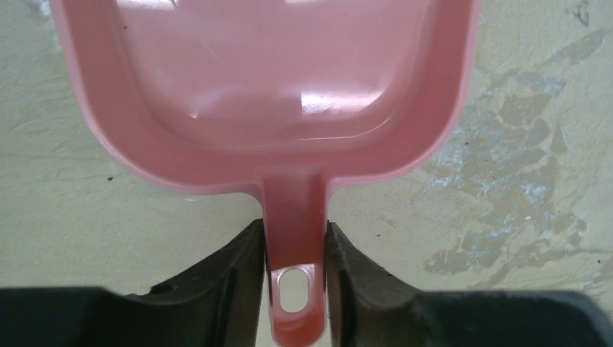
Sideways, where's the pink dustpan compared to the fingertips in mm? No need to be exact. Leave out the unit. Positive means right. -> -7
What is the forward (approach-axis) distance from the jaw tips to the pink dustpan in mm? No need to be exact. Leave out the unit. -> 45
